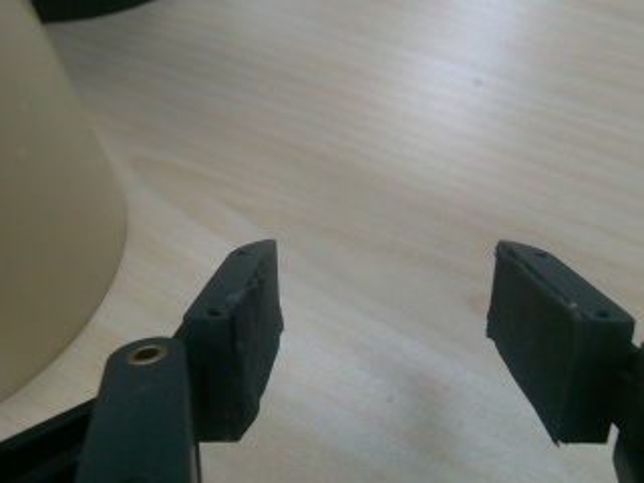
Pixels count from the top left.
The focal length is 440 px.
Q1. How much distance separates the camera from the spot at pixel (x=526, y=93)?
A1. 21 cm

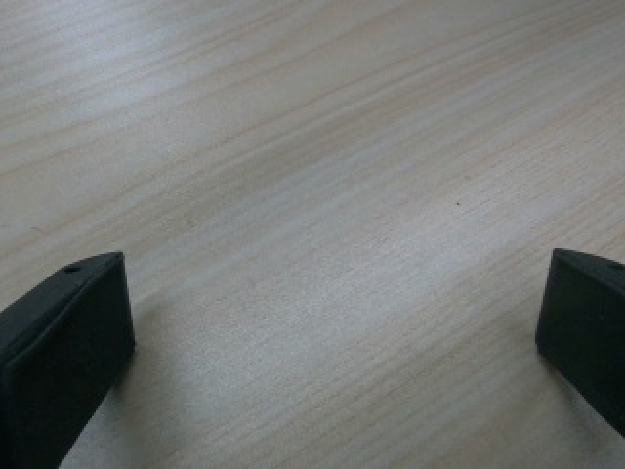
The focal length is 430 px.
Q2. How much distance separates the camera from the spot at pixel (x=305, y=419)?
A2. 10 cm

